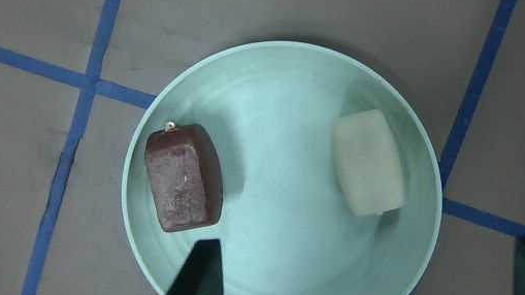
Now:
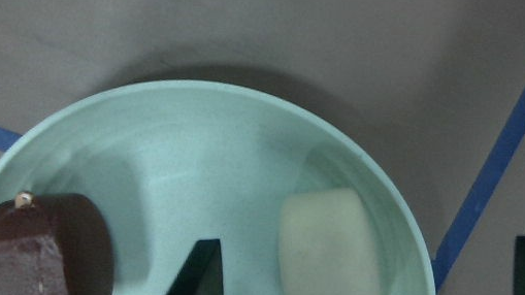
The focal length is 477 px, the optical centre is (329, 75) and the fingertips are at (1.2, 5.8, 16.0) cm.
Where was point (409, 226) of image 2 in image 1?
[419, 130]
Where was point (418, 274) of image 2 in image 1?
[427, 166]
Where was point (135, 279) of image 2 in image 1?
[235, 189]
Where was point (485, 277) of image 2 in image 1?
[476, 172]
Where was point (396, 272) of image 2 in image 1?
[413, 169]
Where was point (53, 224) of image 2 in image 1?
[191, 136]
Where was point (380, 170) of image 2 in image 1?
[395, 91]
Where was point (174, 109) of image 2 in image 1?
[257, 66]
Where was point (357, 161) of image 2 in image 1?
[379, 87]
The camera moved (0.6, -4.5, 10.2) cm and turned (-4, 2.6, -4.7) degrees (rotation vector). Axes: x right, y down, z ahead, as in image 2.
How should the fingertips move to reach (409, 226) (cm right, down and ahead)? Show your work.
Same point in image 1: (419, 130)
Lens distortion: small
Without the rotation = (419, 130) rotated by (4, -2.6, 4.7) degrees = (393, 102)
Disparity in y = 102 - 226 = -124 px
Pixels from centre = 102 - 75 = 27 px
Depth = (focal length * move down - pixels from centre * move ahead) / disparity = (477 * (-4.5) - 27 * 10.2) / (-124) = (-2146.5 - 275.4) / (-124) = -2421.9 / (-124) = 19.5 cm
Right of the camera = (x - centre x) * depth / focal length = (409 - 329) * 19.5 / 477 = 3.3 cm
Down from the camera = (y - centre y) * depth / focal length = (226 - 75) * 19.5 / 477 = 6.2 cm
From the fingertips = (right, down, depth) - fingertips = (3.3, 6.2, 19.5) - (1.2, 5.8, 16.0) = (2.1, 0.4, 3.5) cm
Would the fingertips close on that exact spot? no
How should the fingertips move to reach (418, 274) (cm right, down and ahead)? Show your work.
Same point in image 1: (427, 166)
Lens distortion: small
Without the rotation = (427, 166) rotated by (4, -2.6, 4.7) degrees = (397, 138)
Disparity in y = 138 - 274 = -136 px
Pixels from centre = 138 - 75 = 63 px
Depth = (focal length * move down - pixels from centre * move ahead) / disparity = (477 * (-4.5) - 63 * 10.2) / (-136) = (-2146.5 - 642.6) / (-136) = -2789.1 / (-136) = 20.5 cm
Right of the camera = (x - centre x) * depth / focal length = (418 - 329) * 20.5 / 477 = 3.8 cm
Down from the camera = (y - centre y) * depth / focal length = (274 - 75) * 20.5 / 477 = 8.6 cm
From the fingertips = (right, down, depth) - fingertips = (3.8, 8.6, 20.5) - (1.2, 5.8, 16.0) = (2.6, 2.8, 4.5) cm
Would the fingertips close on that exact spot? no
